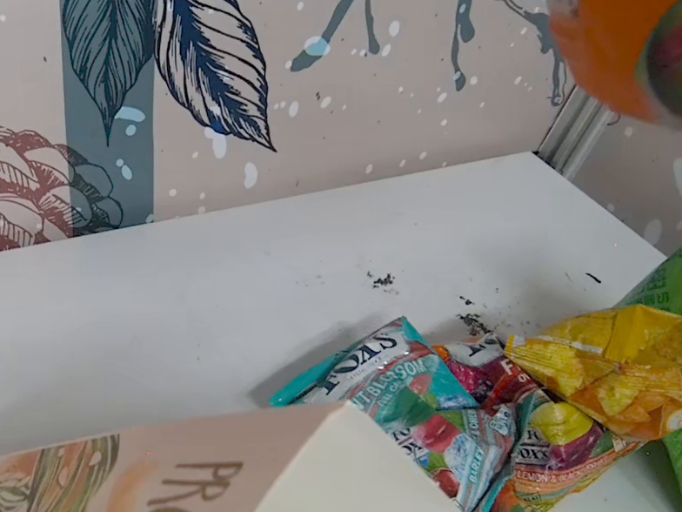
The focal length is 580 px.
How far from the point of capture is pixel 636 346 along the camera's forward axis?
1.559ft

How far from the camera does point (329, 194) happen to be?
0.700 metres

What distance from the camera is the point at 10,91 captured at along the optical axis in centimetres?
44.2

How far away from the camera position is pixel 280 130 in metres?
0.643

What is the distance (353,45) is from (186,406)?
14.99 inches

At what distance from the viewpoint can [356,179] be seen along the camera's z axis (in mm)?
755

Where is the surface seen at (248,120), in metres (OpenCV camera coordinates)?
(-0.098, -0.128, 0.610)

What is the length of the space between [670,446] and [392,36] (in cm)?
41.2

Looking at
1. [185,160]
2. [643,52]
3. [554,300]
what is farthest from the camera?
[554,300]

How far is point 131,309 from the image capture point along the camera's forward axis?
19.37 inches

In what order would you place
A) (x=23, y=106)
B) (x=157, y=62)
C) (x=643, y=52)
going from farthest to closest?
(x=157, y=62) → (x=23, y=106) → (x=643, y=52)

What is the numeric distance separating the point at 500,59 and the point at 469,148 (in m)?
0.108

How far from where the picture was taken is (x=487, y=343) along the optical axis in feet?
1.645

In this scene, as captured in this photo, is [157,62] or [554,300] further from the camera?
[554,300]

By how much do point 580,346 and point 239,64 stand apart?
1.163ft

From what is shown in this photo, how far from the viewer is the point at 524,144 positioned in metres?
0.899

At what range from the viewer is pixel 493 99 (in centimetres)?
80.8

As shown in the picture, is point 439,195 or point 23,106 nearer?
point 23,106

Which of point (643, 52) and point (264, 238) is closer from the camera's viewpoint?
point (643, 52)

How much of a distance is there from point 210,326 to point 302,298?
0.324 ft

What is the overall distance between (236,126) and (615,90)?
1.560 ft

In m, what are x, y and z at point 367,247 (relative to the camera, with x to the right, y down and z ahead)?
(0.019, -0.006, 0.648)

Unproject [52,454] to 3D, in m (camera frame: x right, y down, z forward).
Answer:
(-0.071, 0.047, 0.132)
